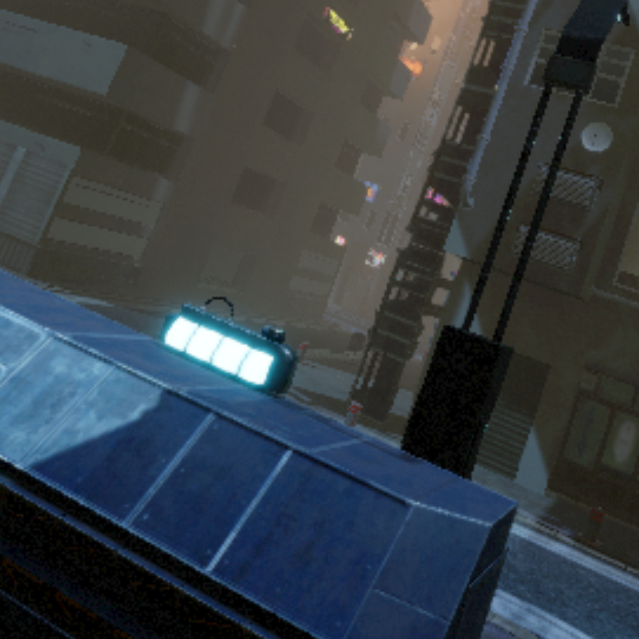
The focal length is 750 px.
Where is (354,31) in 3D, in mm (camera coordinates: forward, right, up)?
(29318, 1366, 11667)

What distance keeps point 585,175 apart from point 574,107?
7.93m

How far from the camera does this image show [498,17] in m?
16.9

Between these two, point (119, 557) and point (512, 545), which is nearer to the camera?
point (119, 557)

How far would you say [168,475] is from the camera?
5649mm

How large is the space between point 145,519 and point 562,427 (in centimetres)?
1209

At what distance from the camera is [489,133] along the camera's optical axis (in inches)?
581

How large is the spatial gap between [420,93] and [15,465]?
4369cm

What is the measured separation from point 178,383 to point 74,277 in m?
17.1

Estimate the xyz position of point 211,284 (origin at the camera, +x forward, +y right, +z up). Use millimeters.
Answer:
(28948, -3753, 1505)

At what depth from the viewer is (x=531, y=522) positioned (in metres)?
13.8

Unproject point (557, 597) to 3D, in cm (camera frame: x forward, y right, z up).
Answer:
(1067, 326, -364)

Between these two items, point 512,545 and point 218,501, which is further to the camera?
point 512,545

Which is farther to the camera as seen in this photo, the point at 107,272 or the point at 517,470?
the point at 107,272

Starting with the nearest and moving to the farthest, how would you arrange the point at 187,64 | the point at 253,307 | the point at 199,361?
the point at 199,361, the point at 187,64, the point at 253,307

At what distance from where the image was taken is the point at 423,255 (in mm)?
17408

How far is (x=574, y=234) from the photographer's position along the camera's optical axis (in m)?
14.4

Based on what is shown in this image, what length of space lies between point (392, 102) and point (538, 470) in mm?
35129

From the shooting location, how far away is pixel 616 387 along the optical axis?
15657 millimetres

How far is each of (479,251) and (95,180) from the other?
11440 millimetres

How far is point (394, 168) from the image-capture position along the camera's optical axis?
4644cm

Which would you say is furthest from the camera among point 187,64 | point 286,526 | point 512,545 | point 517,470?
point 187,64

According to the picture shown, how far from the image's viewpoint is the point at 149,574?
525 cm
